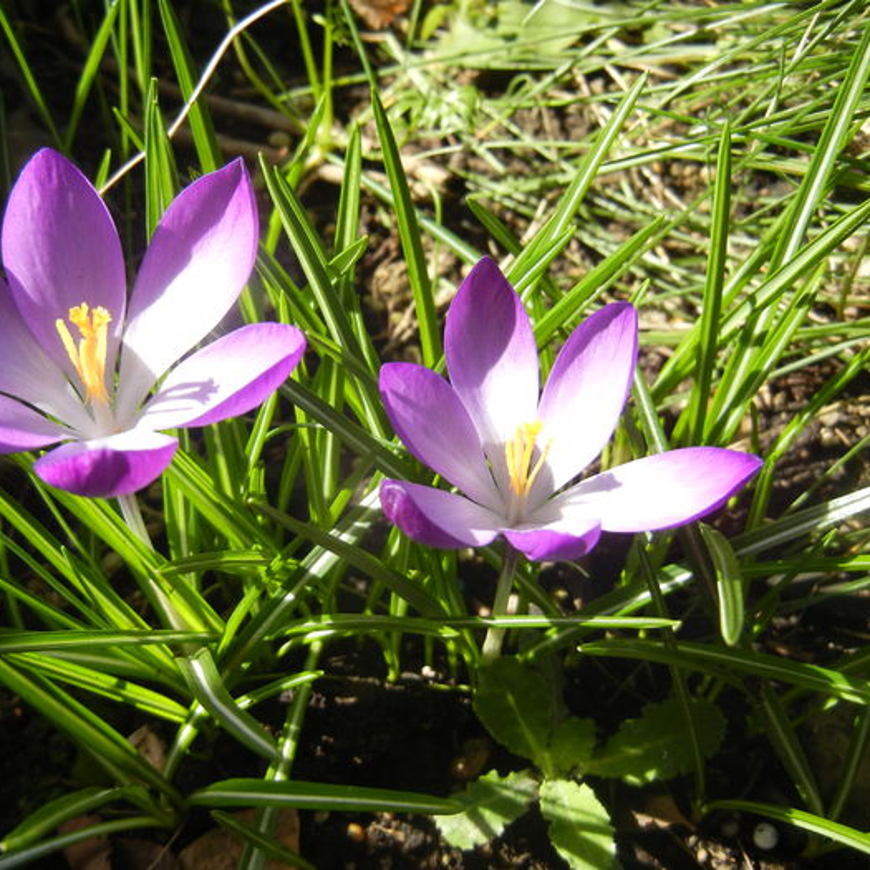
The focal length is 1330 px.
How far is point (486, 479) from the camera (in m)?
0.207
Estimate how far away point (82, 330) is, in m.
0.201
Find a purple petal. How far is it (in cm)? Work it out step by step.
Location: (188, 277)
Edge pixels: (121, 410), (241, 161)
Size in the image = sqrt((241 - 121)**2 + (410 - 161)**2) = 276 px
Physical size ~ 4.2 cm
Distance = focal length * physical size / size in the image = 1330 * 4.2 / 276 = 20.2 cm
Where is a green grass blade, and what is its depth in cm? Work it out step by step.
Location: (713, 289)
Edge pixels: (696, 441), (729, 126)
Size in the image = sqrt((729 - 696)**2 + (441 - 126)**2) = 317 px
Physical size ~ 5.2 cm
Distance = focal length * physical size / size in the image = 1330 * 5.2 / 317 = 21.8 cm
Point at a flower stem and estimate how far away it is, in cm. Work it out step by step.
Location: (501, 605)
Edge pixels: (486, 662), (512, 549)
Size in the image = sqrt((512 - 486)**2 + (662 - 549)**2) = 116 px
Physical size ~ 1.8 cm
Distance = focal length * physical size / size in the image = 1330 * 1.8 / 116 = 20.6 cm
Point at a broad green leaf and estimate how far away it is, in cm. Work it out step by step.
Location: (658, 743)
Edge pixels: (587, 773), (721, 716)
Size in the image = sqrt((721 - 587)**2 + (773 - 716)**2) = 146 px
Physical size ~ 2.4 cm
Distance = focal length * physical size / size in the image = 1330 * 2.4 / 146 = 21.9 cm
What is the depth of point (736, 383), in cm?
23.5
